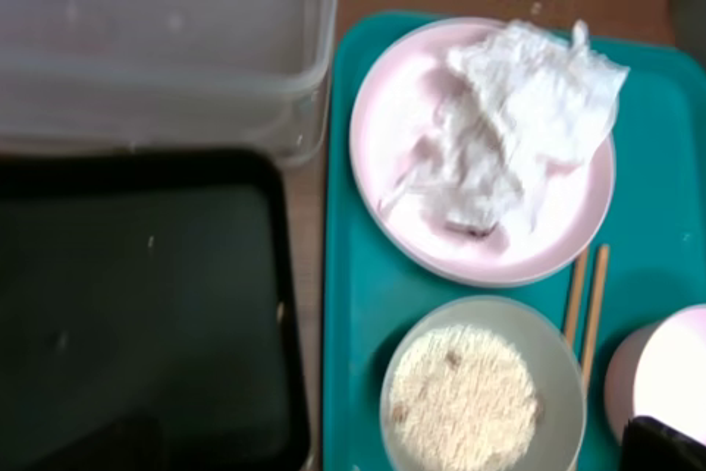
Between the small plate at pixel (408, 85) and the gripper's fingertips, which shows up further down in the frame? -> The gripper's fingertips
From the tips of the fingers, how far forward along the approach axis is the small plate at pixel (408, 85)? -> Around 27.5 centimetres
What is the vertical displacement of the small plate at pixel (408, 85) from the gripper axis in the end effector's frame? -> 3.9 centimetres up
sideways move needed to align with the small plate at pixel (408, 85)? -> 1.0 centimetres to the right
